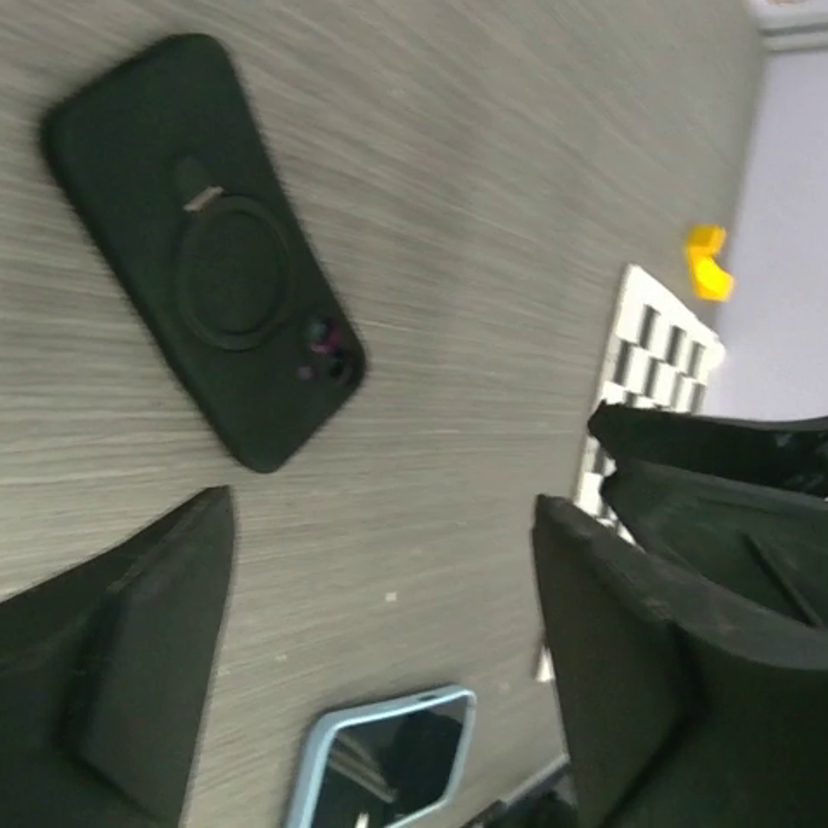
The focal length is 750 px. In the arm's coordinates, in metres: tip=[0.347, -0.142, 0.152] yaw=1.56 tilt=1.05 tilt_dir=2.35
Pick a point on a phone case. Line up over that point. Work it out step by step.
Phone case: at (152, 140)
Where the gripper would land: (43, 414)
Gap right in the picture ≈ 0.036 m
Gap up in the picture ≈ 0.085 m
Picture right, in the arm's axes = (cos(yaw), sin(yaw)) = (cos(1.56), sin(1.56)) = (0.011, 1.000)
Picture up, in the arm's axes = (-sin(yaw), cos(yaw)) = (-1.000, 0.011)
Move = gap right × picture right + gap up × picture up = 0.036 × (0.011, 1.000) + 0.085 × (-1.000, 0.011) = (-0.085, 0.037) m
Target = tip + move = (0.347, -0.142) + (-0.085, 0.037) = (0.262, -0.105) m
Length of the move = √((-0.085)² + 0.037²) = 0.093 m
Lined up before the move (within 0.02 m)? 0.093 ≥ 0.02, so no
